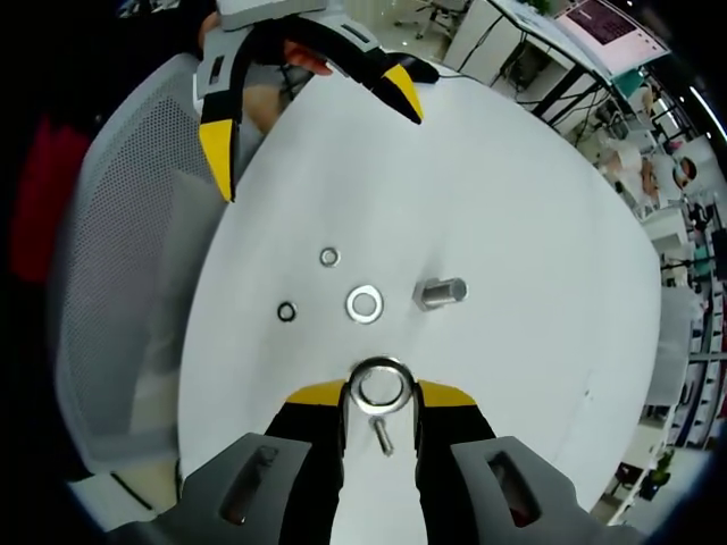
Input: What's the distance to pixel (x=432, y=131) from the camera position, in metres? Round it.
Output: 0.27
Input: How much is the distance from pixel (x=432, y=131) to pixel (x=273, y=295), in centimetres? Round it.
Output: 28
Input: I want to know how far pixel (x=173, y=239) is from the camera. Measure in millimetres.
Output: 195
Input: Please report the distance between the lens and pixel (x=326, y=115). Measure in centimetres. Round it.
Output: 25
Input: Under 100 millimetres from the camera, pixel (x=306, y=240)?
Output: No
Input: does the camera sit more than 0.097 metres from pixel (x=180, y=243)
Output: Yes
